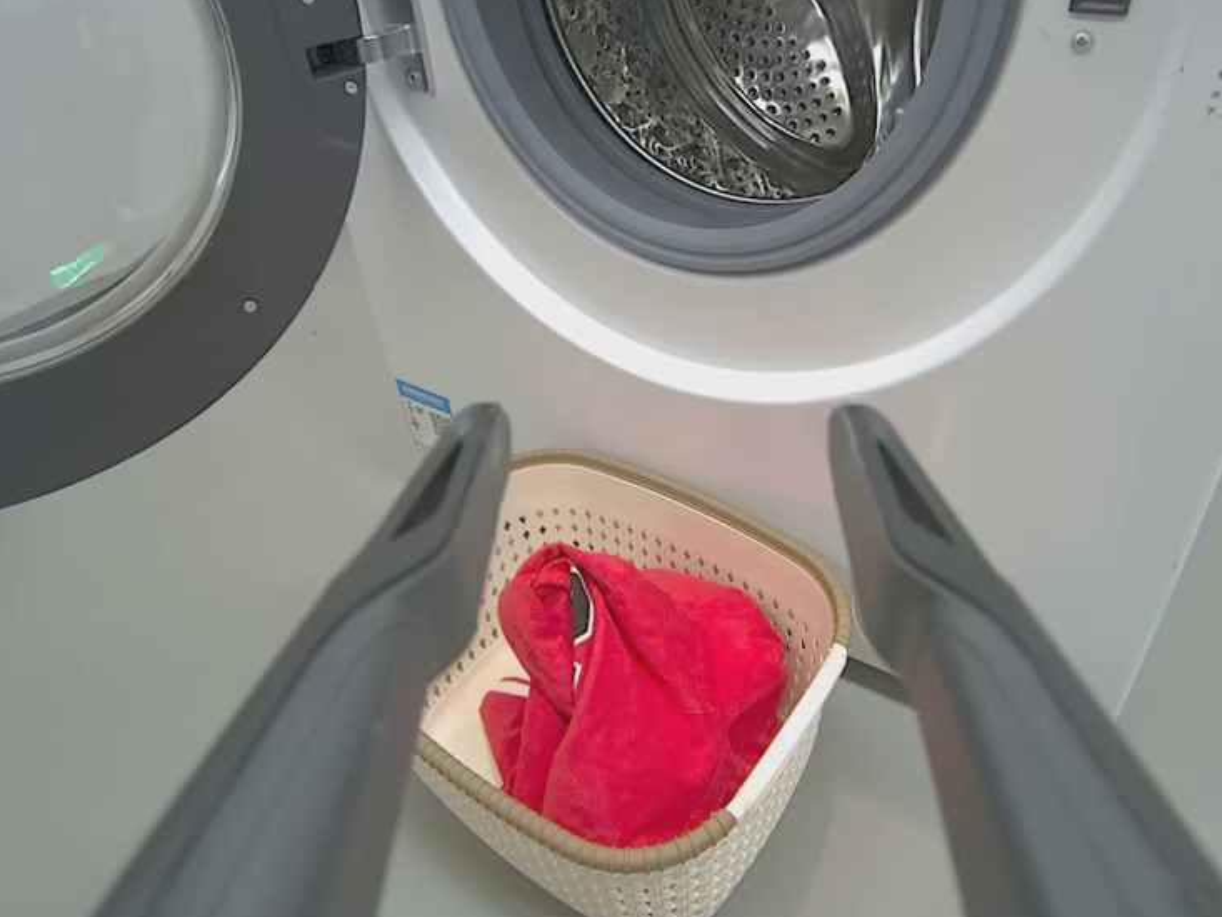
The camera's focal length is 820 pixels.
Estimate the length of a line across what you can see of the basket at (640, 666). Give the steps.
Real span ≈ 23.6 cm
Endpoints: (554, 898), (704, 498)
Span in pixels = √((704 − 554)² + (898 − 498)²) = 427 px
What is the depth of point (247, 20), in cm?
42.3
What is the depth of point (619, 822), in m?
0.397
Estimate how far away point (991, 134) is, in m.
0.353
